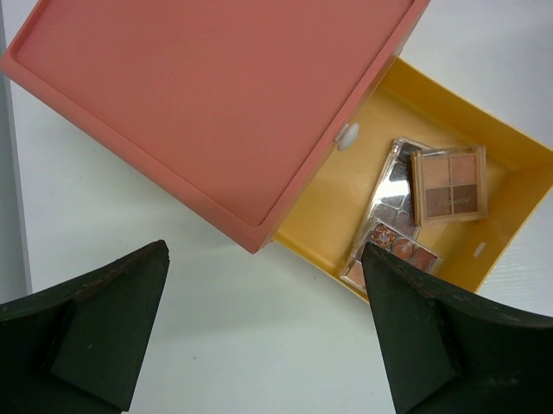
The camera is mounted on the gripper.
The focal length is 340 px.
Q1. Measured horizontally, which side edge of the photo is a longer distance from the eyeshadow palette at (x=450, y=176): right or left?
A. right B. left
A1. B

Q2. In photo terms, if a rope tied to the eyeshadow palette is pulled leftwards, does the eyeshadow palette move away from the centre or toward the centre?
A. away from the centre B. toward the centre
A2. B

